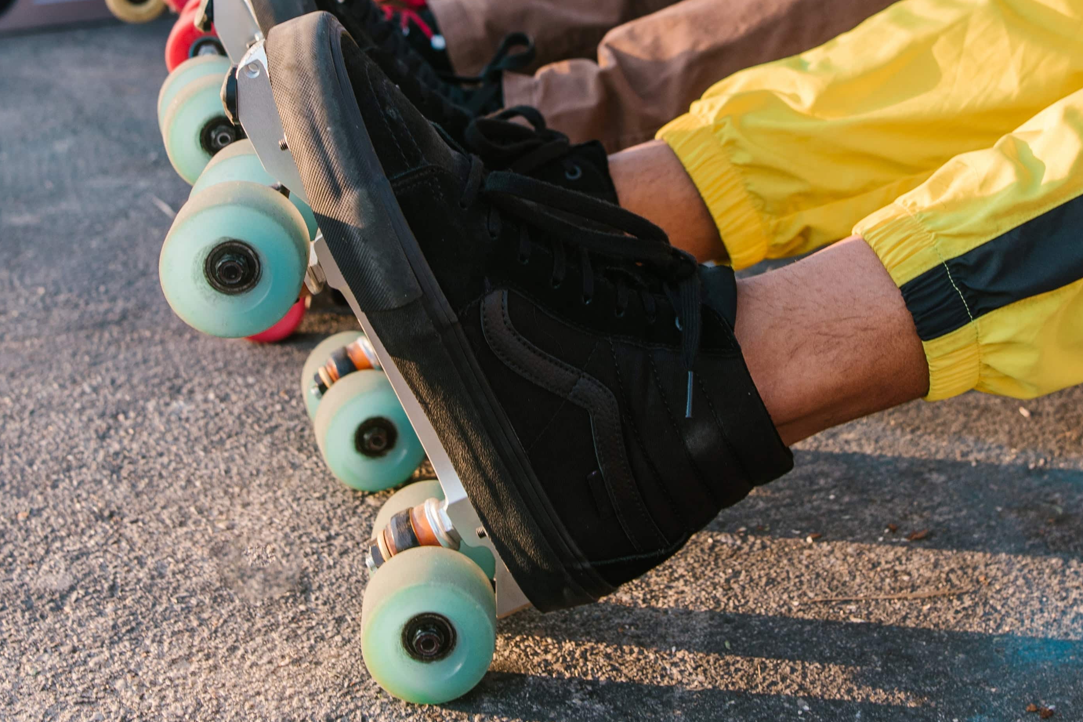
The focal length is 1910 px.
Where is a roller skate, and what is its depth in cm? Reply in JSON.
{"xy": [471, 346], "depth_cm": 71.9}
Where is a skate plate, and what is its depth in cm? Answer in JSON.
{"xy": [323, 262], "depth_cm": 73.4}
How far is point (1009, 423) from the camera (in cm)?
95.5
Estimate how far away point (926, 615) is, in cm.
79.8
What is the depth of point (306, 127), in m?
0.708
